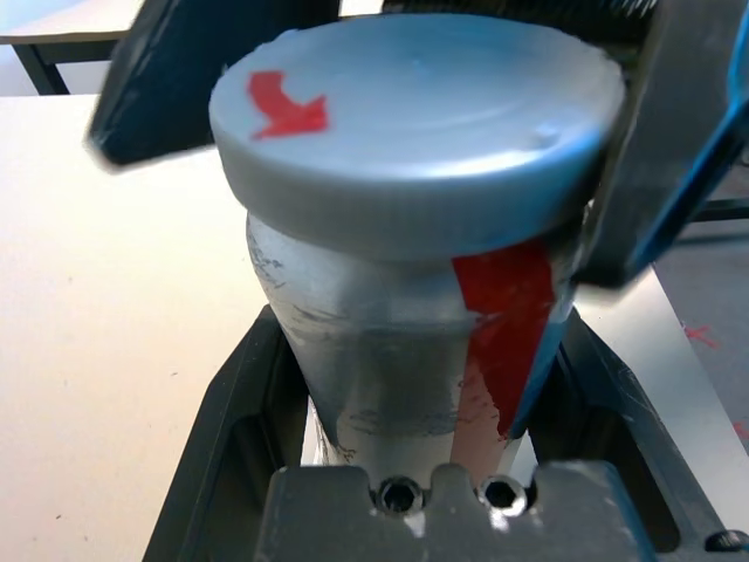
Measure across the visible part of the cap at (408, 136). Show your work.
Real size ≈ 5.2 cm
Edge pixels: (214, 136), (605, 136)
Apparent size = 605 - 214 = 391 px
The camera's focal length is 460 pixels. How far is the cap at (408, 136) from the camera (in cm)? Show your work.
Distance from the camera = focal length × real size / apparent size = 460 × 5.2 / 391 = 6.1 cm
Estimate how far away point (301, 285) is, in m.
0.070
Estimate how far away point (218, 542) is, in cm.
7.3
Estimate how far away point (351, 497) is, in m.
0.064
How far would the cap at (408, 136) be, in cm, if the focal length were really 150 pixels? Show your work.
Distance from the camera = focal length × real size / apparent size = 150 × 5.2 / 391 = 2.0 cm
